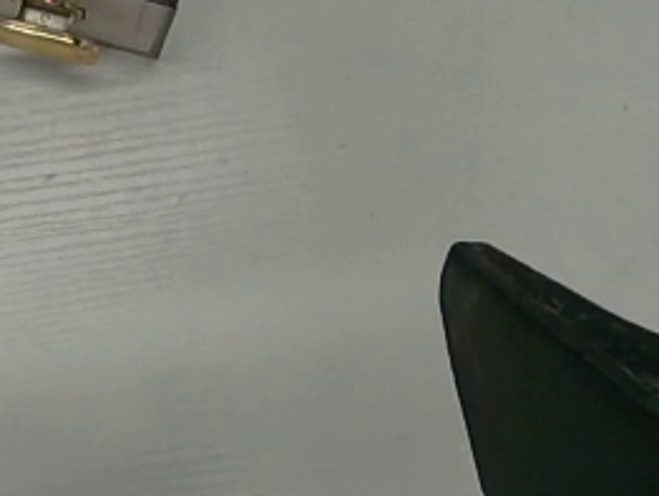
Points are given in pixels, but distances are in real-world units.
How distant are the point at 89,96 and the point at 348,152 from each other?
9.3cm

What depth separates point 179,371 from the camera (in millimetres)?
332

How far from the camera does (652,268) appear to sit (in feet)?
1.233

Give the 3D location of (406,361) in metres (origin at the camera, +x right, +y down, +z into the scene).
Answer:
(0.025, 0.038, 0.351)

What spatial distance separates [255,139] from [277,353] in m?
0.074

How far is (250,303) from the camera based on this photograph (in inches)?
13.35

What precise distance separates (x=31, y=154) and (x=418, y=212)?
137 mm

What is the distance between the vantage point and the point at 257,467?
1.106ft

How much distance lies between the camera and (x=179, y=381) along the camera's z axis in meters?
0.332

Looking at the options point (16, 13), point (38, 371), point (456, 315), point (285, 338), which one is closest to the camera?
point (456, 315)

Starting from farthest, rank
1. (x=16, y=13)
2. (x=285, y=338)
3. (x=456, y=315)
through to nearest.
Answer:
1. (x=285, y=338)
2. (x=16, y=13)
3. (x=456, y=315)

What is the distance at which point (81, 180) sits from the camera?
1.074 feet

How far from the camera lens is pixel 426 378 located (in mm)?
353

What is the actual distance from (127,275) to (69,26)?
86 millimetres

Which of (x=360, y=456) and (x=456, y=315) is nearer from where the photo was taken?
(x=456, y=315)

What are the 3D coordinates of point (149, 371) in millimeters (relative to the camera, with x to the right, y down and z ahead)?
(-61, 41, 330)

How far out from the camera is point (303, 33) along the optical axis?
0.349 meters

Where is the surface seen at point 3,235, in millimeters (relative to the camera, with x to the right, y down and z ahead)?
(-109, -4, 320)

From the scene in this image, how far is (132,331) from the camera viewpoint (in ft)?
1.079

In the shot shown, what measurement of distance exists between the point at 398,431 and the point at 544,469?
9.34 inches

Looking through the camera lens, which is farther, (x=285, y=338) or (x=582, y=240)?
(x=582, y=240)

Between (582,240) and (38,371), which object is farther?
(582,240)
